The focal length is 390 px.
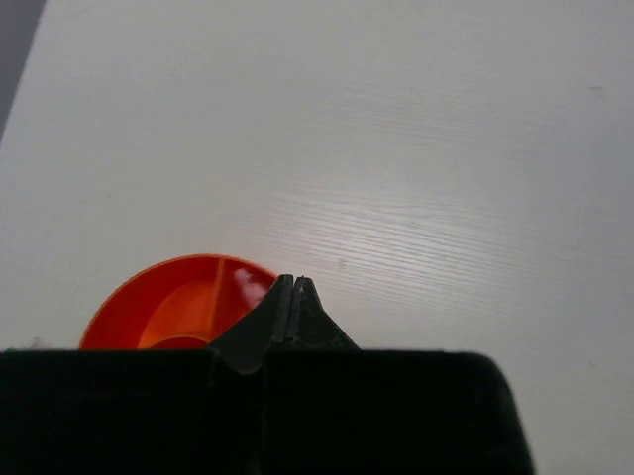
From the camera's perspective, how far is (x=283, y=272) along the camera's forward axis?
31.3 cm

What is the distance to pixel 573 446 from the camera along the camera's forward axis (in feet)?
0.92

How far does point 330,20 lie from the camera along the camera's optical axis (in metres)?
0.34

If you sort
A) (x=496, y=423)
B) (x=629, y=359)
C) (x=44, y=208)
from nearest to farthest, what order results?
(x=496, y=423), (x=629, y=359), (x=44, y=208)

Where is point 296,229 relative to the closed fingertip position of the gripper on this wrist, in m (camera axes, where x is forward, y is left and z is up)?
(0.168, 0.005, 0.027)

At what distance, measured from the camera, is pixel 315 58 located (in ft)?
1.11

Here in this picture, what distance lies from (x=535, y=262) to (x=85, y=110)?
404 mm

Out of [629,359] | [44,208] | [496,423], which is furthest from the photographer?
[44,208]

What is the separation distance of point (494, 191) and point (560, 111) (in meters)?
0.09

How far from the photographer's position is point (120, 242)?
32.6 centimetres

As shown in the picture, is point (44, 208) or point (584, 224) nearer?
point (584, 224)

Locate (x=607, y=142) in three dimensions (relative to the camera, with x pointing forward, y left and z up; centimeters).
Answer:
(31.2, -24.2, 8.0)

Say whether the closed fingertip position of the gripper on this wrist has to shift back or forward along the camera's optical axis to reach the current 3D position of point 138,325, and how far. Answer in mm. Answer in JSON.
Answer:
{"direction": "forward", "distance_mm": 95}

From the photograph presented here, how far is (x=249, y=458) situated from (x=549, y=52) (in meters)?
0.39

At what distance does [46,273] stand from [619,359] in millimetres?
460

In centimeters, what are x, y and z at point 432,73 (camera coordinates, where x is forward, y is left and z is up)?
(33.1, -10.5, 14.4)

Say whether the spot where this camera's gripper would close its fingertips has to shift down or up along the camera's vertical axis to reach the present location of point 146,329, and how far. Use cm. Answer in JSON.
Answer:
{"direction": "down", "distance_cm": 4.0}

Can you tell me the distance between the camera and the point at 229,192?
1.070ft

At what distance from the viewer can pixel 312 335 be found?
88 mm

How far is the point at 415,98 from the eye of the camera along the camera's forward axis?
328 mm

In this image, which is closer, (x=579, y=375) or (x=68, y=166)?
(x=579, y=375)

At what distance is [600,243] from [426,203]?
137mm

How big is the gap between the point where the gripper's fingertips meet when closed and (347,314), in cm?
16.4

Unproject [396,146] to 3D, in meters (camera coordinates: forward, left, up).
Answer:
(0.323, -0.073, 0.078)

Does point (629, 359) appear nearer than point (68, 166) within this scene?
Yes

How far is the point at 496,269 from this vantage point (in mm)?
302

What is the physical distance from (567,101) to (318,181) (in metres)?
0.22
